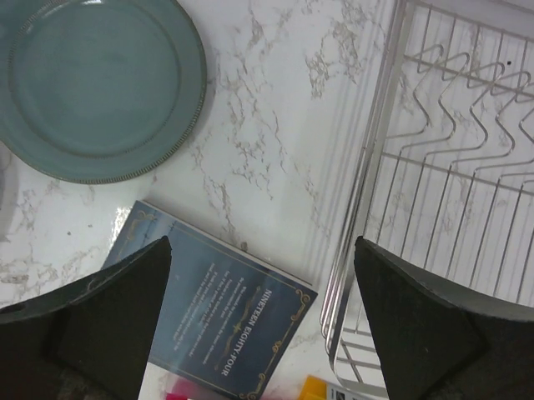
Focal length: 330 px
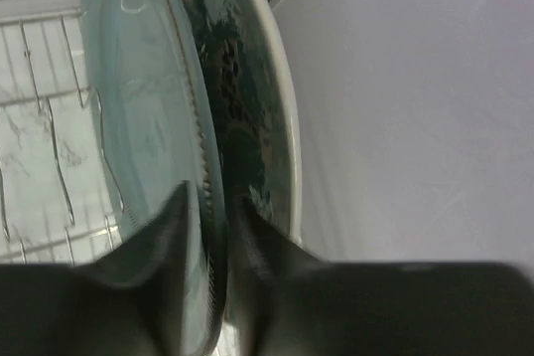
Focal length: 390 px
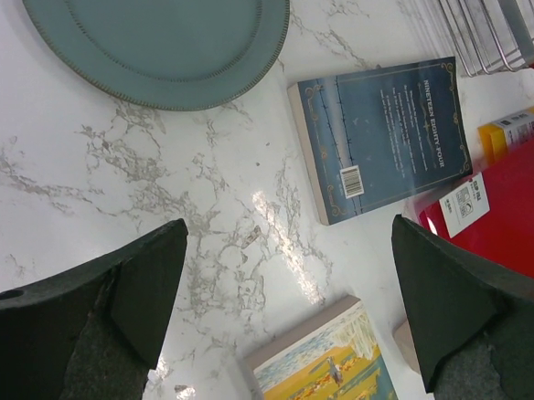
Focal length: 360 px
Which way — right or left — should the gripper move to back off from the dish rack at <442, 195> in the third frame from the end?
Left
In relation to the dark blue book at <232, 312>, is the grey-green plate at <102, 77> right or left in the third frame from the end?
Left
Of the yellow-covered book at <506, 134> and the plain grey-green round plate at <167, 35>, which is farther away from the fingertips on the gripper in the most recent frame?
The yellow-covered book
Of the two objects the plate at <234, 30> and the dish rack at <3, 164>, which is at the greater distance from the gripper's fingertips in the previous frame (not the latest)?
The dish rack
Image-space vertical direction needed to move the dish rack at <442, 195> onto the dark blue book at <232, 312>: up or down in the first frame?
Down
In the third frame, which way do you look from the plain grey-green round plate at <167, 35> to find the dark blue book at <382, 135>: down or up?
Down
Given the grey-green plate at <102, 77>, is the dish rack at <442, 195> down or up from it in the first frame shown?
Down
